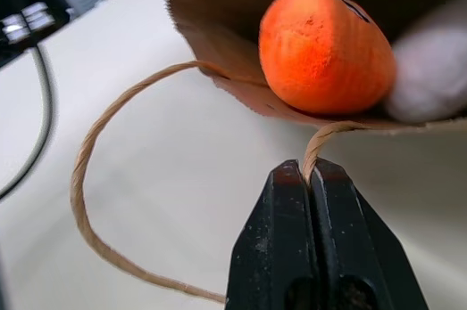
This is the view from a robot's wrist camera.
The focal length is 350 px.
1. Edge to edge, how wide is the orange plush toy? Tell me briefly.
Close to 6.6 cm.
2. From where this photo was taken, how far away is the orange plush toy? Answer in a sentence.
Its depth is about 14.0 cm.
